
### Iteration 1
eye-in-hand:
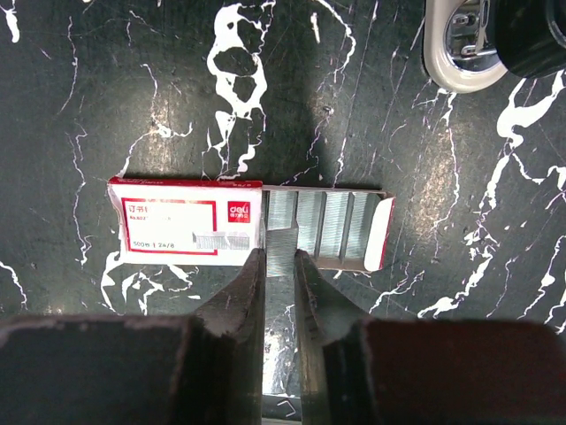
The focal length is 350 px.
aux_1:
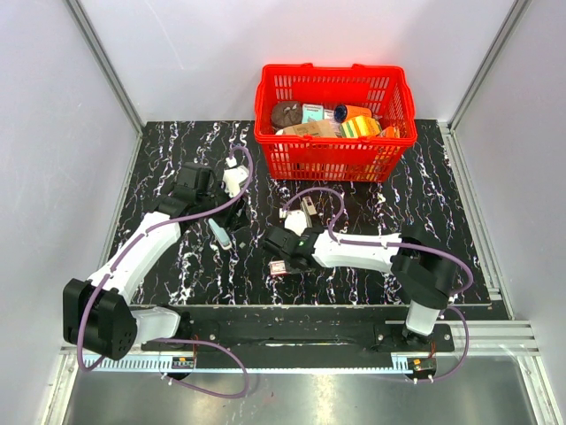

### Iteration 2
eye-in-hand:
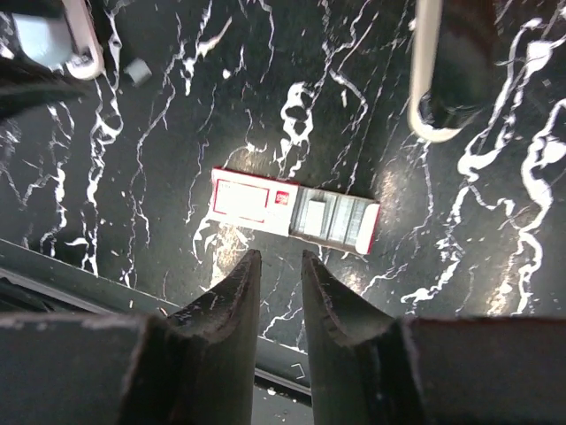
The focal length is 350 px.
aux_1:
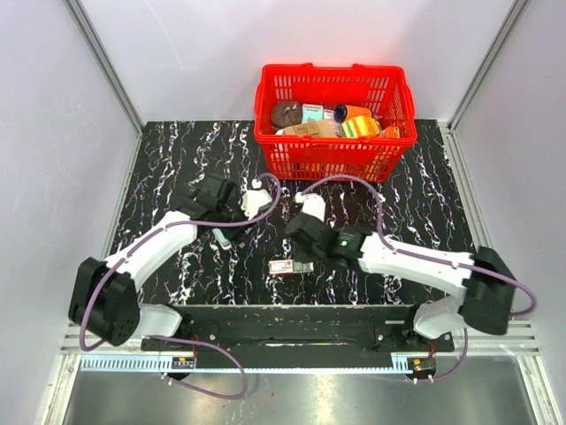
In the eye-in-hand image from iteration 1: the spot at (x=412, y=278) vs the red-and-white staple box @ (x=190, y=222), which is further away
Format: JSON {"estimate": "spot at (x=412, y=278)"}
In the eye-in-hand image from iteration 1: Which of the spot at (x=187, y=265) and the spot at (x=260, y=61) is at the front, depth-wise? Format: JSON {"estimate": "spot at (x=260, y=61)"}
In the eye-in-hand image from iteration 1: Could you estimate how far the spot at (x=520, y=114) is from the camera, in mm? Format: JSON {"estimate_mm": 155}
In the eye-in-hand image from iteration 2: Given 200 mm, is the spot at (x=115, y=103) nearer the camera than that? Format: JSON {"estimate": false}
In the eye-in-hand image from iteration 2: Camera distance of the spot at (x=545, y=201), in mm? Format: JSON {"estimate_mm": 231}
